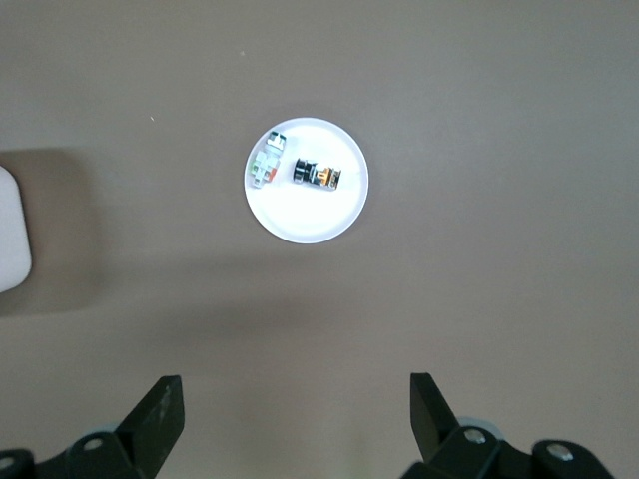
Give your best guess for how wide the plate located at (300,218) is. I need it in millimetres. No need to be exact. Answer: 185 mm
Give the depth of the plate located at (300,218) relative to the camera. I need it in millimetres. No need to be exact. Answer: 593 mm
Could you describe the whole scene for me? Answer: A round white plate sits on a plain greyish-brown surface with two small, colourful objects on it. Part of a white, rounded object shows at the left edge, casting a shadow. Two dark gripper jaws reach in from the bottom.
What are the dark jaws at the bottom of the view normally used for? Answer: Gripping and picking things up
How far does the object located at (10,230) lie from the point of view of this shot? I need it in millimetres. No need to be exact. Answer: 555 mm
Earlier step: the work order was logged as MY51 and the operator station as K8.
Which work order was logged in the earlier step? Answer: MY51
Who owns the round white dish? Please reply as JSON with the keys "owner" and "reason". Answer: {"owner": null, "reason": "The photo can't show who owns it."}
